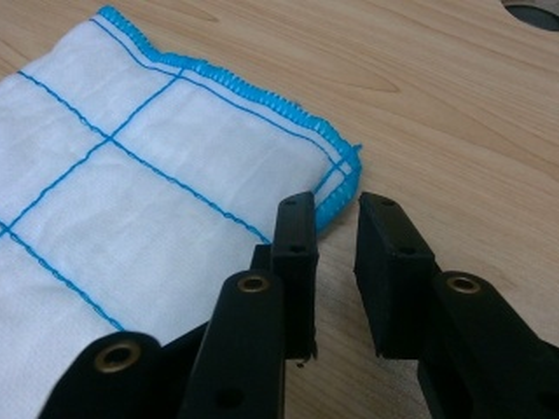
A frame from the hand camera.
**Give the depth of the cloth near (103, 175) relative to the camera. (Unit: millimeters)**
146

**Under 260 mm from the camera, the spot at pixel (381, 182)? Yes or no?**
Yes.

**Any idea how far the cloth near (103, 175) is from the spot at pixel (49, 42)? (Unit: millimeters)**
91

